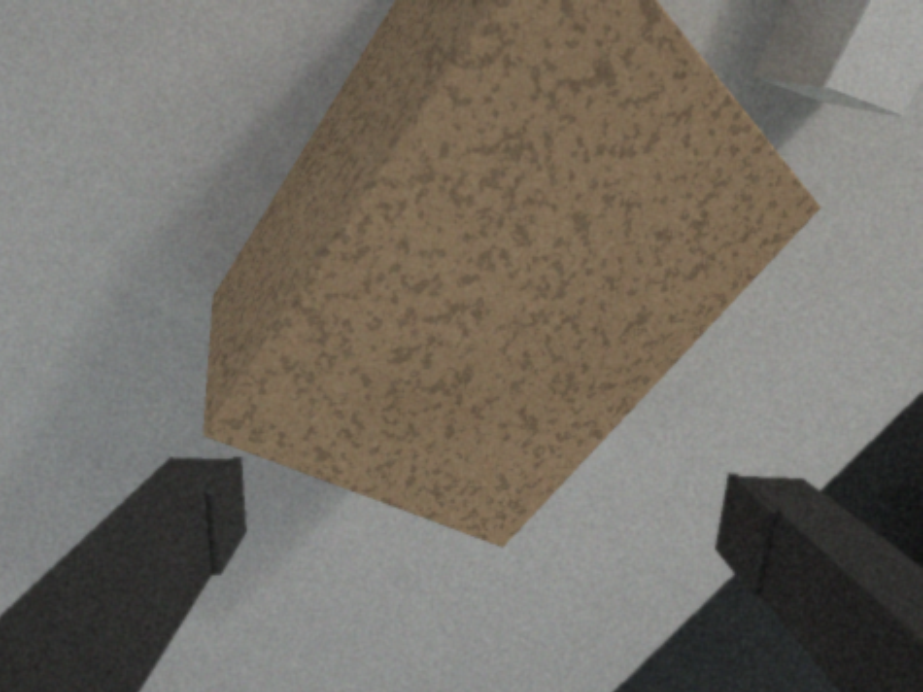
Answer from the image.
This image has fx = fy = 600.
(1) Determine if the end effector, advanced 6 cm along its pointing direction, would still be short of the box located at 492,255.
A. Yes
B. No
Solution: B
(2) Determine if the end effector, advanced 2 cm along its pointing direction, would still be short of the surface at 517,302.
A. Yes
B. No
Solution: A
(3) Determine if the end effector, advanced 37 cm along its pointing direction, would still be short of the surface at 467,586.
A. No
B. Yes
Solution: A
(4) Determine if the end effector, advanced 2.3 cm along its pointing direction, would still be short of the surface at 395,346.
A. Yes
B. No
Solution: A
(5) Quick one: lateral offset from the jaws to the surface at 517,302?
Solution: Right by 1.1 cm
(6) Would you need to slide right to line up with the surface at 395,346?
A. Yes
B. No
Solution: B
